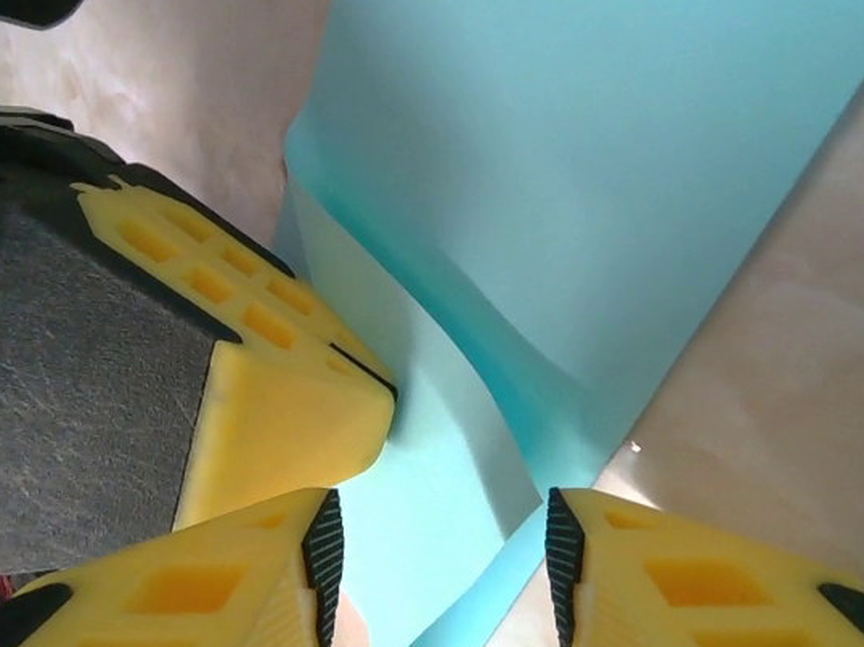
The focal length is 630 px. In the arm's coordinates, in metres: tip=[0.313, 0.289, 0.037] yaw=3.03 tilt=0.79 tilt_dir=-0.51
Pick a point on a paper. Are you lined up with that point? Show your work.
Paper: pixel (578, 89)
Going straight down, the gripper lands at: (543, 460)
Gap right in the image ≈ 0.006 m
Gap up in the image ≈ 0.063 m
Image right, in the arm's axes = (cos(yaw), sin(yaw)) = (cos(3.03), sin(3.03)) = (-0.994, 0.111)
Image up, in the arm's axes = (-sin(yaw), cos(yaw)) = (-0.111, -0.994)
Move = gap right * image right + gap up * image up = 0.006 * (-0.994, 0.111) + 0.063 * (-0.111, -0.994) = (-0.013, -0.062) m
New position = tip + move = (0.313, 0.289) + (-0.013, -0.062) = (0.300, 0.227) m
Distance to move = sqrt((-0.013)^2 + (-0.062)^2) = 0.063 m
Lined up (within 0.02 m)? 0.063 >= 0.02, so no
